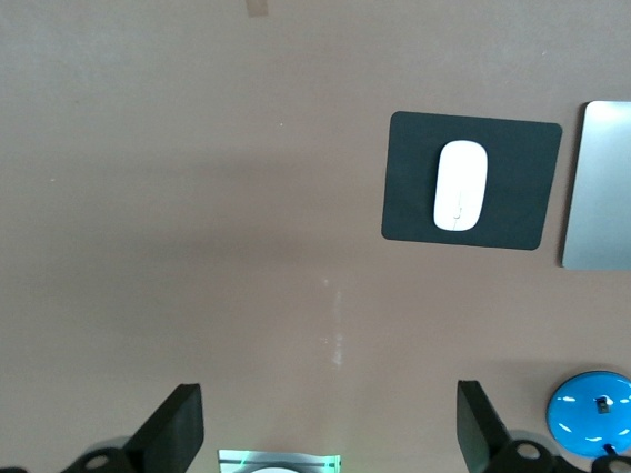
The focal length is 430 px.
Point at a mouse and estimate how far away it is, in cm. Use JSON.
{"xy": [462, 169], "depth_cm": 52.3}
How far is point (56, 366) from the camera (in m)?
0.645
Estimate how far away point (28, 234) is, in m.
0.579
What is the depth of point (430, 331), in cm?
60.7
